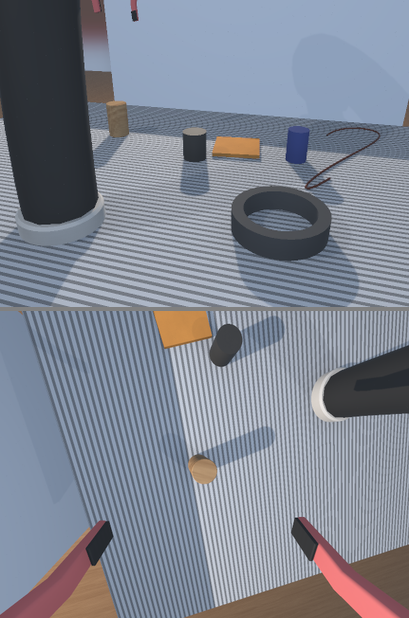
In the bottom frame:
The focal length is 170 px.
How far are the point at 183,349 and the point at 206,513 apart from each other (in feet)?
0.877

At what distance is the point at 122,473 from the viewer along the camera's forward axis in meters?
0.268

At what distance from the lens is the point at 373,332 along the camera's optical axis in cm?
30.8

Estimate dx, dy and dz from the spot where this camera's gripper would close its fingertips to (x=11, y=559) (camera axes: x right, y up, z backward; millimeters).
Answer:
(-501, -215, -356)

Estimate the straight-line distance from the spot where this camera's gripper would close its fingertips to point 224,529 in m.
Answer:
0.247

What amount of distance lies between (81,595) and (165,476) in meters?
1.340

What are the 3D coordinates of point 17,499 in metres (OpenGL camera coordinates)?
(-0.537, -0.100, -0.489)

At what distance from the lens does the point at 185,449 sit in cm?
28.0

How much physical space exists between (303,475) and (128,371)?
34.9cm

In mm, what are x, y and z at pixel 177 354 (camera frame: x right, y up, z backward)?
(-41, 164, -255)

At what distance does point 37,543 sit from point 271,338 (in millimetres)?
808

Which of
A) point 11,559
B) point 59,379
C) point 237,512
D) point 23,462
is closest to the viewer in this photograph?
point 59,379

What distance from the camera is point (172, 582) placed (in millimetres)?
315

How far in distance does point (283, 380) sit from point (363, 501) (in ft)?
1.024

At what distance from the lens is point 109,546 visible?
0.283 metres

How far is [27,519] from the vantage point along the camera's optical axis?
51.0 cm

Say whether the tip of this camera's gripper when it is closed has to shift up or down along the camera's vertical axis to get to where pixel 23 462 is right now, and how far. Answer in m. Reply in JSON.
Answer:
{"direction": "up", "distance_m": 0.039}

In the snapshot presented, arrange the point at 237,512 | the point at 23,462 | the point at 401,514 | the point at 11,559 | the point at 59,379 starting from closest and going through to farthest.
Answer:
the point at 59,379 < the point at 237,512 < the point at 401,514 < the point at 11,559 < the point at 23,462

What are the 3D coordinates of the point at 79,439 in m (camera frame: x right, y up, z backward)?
(-0.183, 0.037, -0.249)

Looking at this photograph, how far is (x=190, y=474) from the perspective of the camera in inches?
11.35

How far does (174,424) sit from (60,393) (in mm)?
158

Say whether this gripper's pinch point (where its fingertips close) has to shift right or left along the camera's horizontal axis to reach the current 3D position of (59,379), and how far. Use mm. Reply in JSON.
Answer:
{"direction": "left", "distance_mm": 198}

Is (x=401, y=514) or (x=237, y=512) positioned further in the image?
(x=401, y=514)

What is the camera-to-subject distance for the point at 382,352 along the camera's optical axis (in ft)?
1.044

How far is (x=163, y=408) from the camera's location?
0.865 ft

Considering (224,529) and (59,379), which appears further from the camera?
(224,529)

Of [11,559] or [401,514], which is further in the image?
[11,559]
